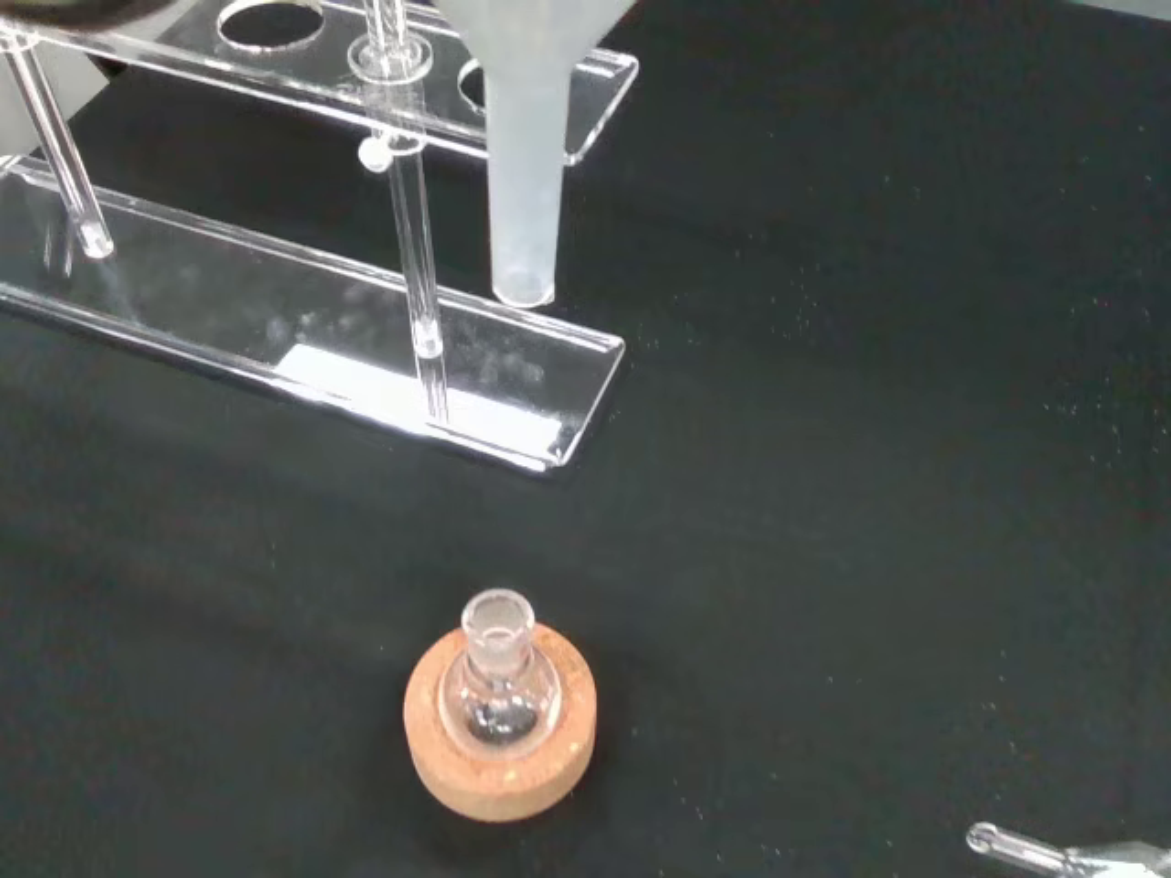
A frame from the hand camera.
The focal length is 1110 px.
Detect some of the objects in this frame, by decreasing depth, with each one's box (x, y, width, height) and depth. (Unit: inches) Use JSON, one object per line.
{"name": "clear acrylic rack", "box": [0, 0, 639, 472], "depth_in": 24.0}
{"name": "clear glass tube", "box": [0, 29, 115, 231], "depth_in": 23.8}
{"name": "clear glass tube", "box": [439, 589, 123, 170], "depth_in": 17.1}
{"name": "clear glass tube", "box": [351, 0, 97, 424], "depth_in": 17.0}

